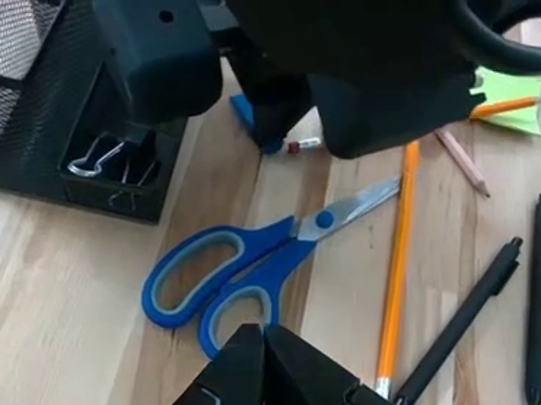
Question: Measuring sideways from the binder clip located at 101,153, which edge of the frame, left or right, could a ruler reach only in the longest distance?
Answer: right

Question: With zero at the image's left edge, would a horizontal ruler reading at the binder clip located at 101,153 exceed one at the black pens located at 537,292?
Answer: no

Question: If the image were flipped horizontally, which would be further left, the black pens located at 537,292 or the blue-handled scissors located at 280,264?
Answer: the black pens

